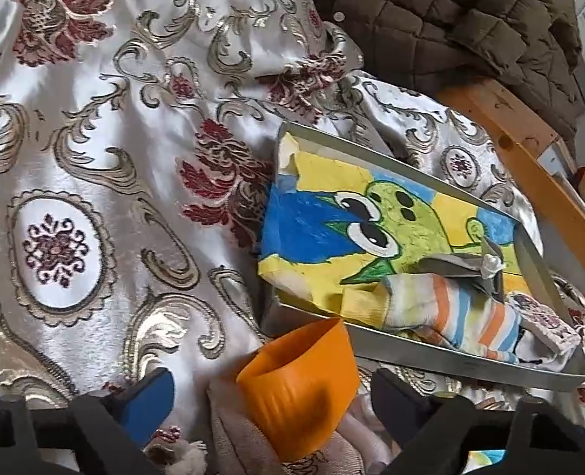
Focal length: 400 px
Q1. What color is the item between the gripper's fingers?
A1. The item between the gripper's fingers is orange.

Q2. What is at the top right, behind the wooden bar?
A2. Dark brown quilted fabric

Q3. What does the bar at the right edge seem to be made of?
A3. Wood

Q4. How distant is point column 108, row 123 from the small patterned cloth at column 549, row 328 in cm? Digits only.
A4. 45.5

